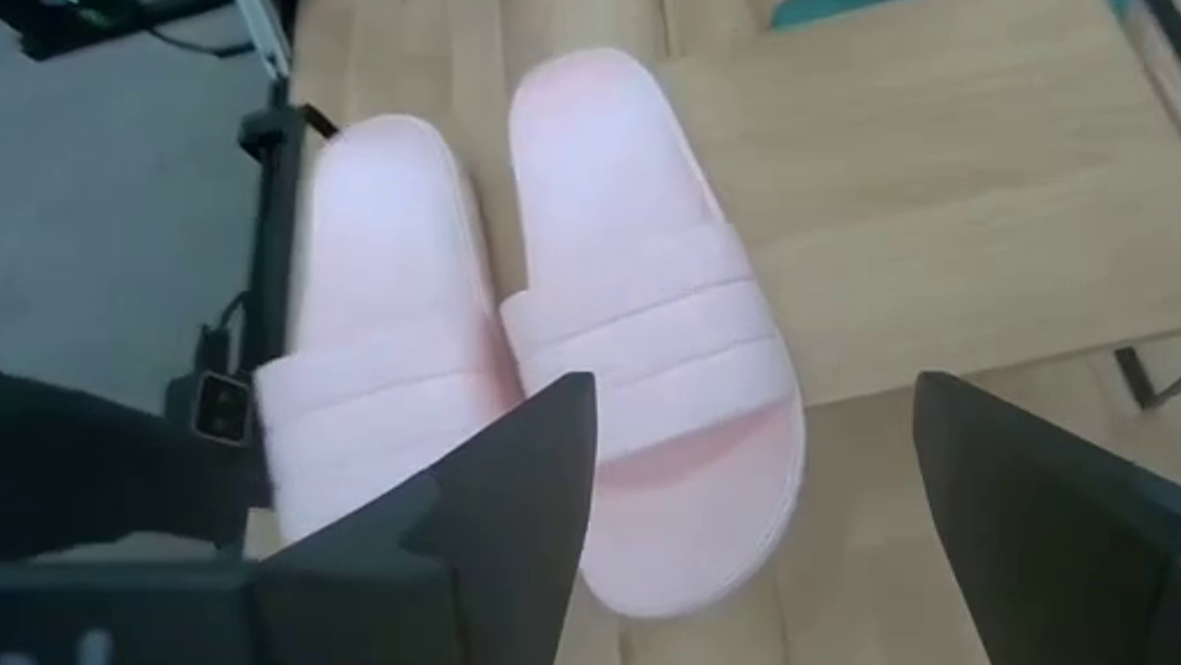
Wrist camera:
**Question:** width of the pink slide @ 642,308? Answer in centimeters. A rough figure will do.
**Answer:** about 9 cm

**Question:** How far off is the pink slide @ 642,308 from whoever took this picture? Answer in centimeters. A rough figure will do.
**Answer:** about 27 cm

